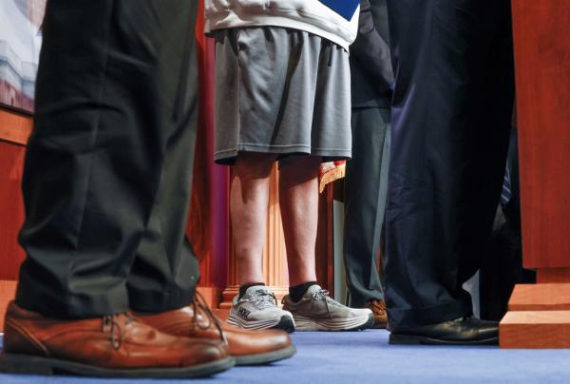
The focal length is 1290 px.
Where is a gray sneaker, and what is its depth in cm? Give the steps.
Pixel: (326, 313)
Endpoints: (283, 304), (373, 322)
Apparent size = √((373 − 283)² + (322 − 304)²) = 92 px
True size ≈ 24.3 cm
Depth = focal length × true size / apparent size = 1290 × 24.3 / 92 = 340.7 cm
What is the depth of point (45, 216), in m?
2.02
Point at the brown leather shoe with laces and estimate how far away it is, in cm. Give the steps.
Pixel: (217, 329)
Endpoints: (137, 314), (293, 354)
Apparent size = √((293 − 137)² + (354 − 314)²) = 161 px
True size ≈ 26.7 cm
Depth = focal length × true size / apparent size = 1290 × 26.7 / 161 = 213.9 cm
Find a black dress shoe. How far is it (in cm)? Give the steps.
Pixel: (448, 333)
Endpoints: (389, 336), (498, 331)
Apparent size = √((498 − 389)² + (336 − 331)²) = 109 px
True size ≈ 22.1 cm
Depth = focal length × true size / apparent size = 1290 × 22.1 / 109 = 261.6 cm
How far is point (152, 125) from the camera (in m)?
2.06
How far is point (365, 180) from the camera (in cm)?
409.9
